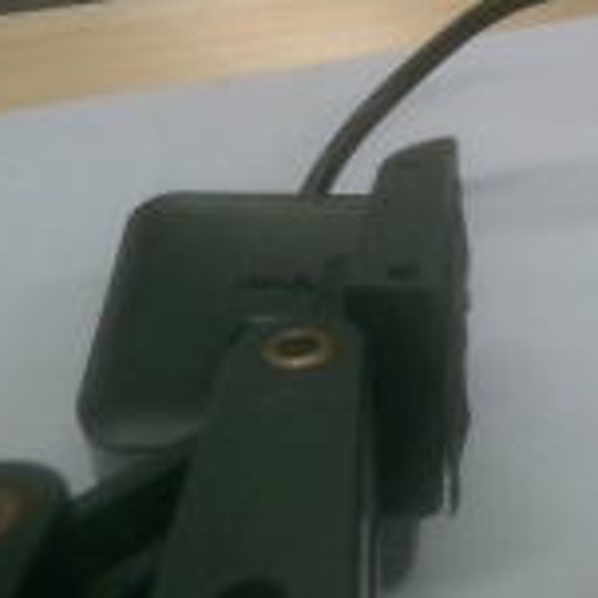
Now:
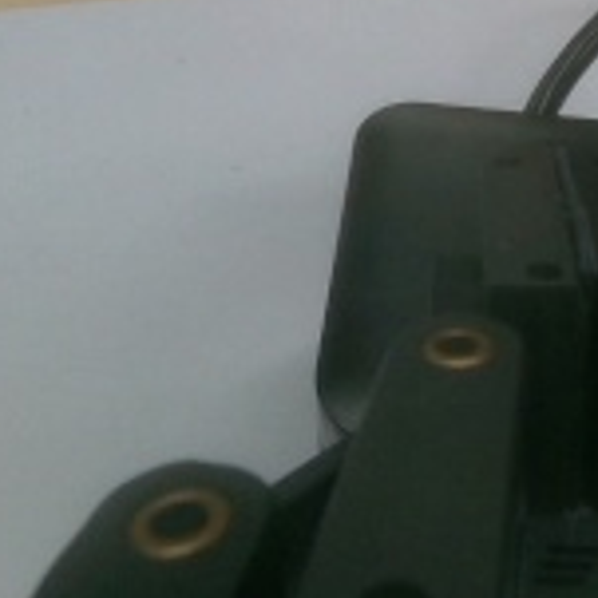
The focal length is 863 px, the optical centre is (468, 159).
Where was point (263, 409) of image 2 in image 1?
[79, 463]
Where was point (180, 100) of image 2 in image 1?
[12, 207]
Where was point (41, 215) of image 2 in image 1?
out of view
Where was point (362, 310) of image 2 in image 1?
[119, 356]
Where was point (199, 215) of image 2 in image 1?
[27, 305]
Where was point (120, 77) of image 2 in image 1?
out of view
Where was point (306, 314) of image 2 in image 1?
hidden
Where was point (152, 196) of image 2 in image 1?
out of view
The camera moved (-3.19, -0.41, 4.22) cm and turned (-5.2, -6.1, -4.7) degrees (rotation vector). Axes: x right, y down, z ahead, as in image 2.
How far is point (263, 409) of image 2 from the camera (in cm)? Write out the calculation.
Same point in image 1: (79, 463)
Lens distortion: small
With the camera's turn undone = (79, 463) rotated by (5.2, 6.1, 4.7) degrees = (174, 340)
Shift in x = 174 - 263 = -89 px
Pixels from centre = 174 - 468 = -294 px
Depth = (focal length * move right - pixels from centre * move ahead) / shift = (863 * (-3.19) - (-294) * 4.22) / (-89) = (-2752.97 - (-1240.68)) / (-89) = -1512.29 / (-89) = 17.0 cm
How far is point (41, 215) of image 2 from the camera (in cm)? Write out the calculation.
Same point in image 1: out of view, so can't triangulate
Depth by eye ≈ 19.2 cm
